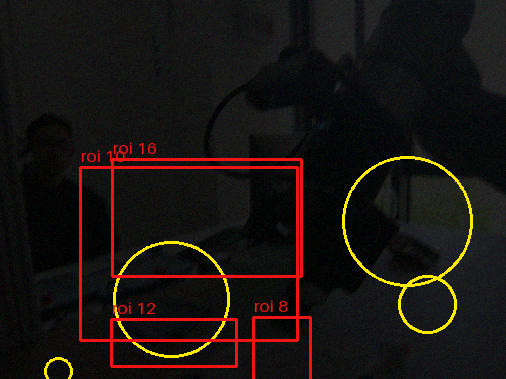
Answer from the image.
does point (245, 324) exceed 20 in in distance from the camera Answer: nope
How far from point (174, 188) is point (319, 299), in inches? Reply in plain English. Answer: The direct distance between point (319, 299) and point (174, 188) works out to 100.3 in.
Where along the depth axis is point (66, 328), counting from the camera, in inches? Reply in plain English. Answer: The depth of point (66, 328) is 26.4 in.
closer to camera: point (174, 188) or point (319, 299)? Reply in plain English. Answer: Of point (174, 188) and point (319, 299), the one in front from the camera's view is point (319, 299).
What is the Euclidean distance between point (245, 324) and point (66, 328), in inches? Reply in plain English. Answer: In the real scene, point (245, 324) and point (66, 328) are separated by 22.0 in, point to point.
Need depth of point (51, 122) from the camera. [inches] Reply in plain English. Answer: From the look of it, point (51, 122) is 63.3 in from the camera.
